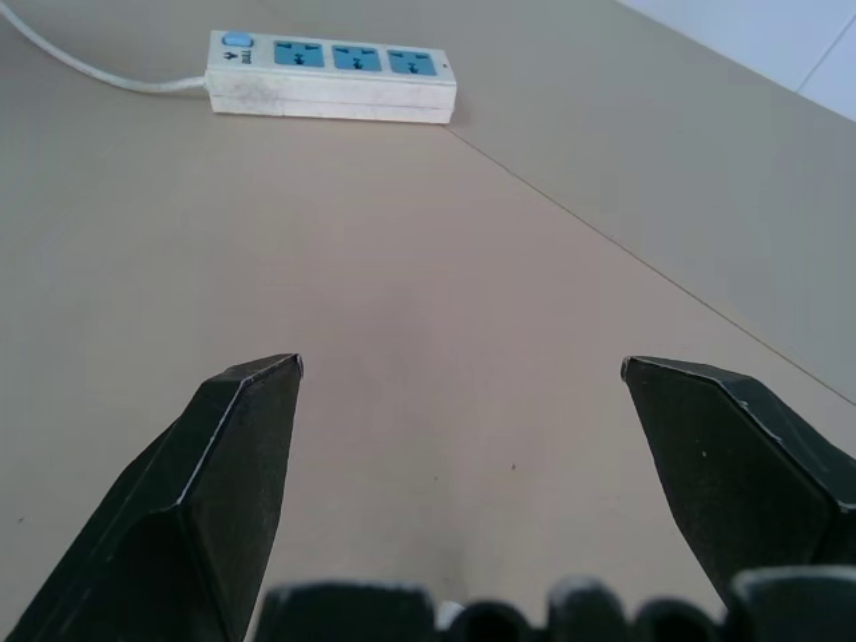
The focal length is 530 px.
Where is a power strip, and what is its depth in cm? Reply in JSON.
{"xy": [260, 74], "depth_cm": 34.1}
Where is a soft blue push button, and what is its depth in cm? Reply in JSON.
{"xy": [236, 39], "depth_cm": 35.3}
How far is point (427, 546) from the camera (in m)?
0.199
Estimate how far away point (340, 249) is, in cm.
29.7
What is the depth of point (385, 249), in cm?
30.4
